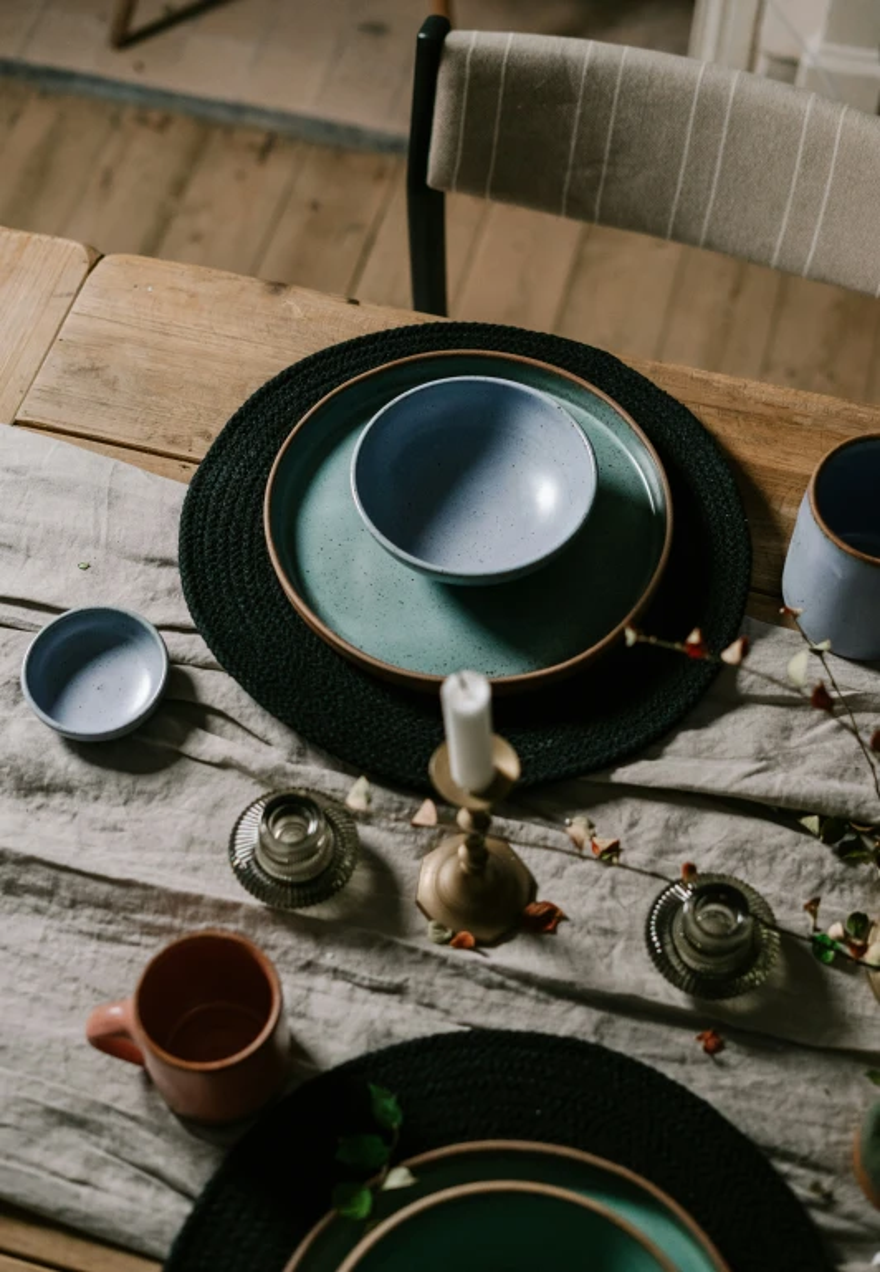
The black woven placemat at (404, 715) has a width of 0.37 meters.
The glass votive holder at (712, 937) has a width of 0.08 meters.
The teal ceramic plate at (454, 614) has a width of 0.27 meters.
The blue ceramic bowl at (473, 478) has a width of 0.17 meters.
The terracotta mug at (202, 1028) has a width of 0.10 meters.
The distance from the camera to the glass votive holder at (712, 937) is 1.17 meters.
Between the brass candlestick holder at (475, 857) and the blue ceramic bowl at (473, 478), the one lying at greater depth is the blue ceramic bowl.
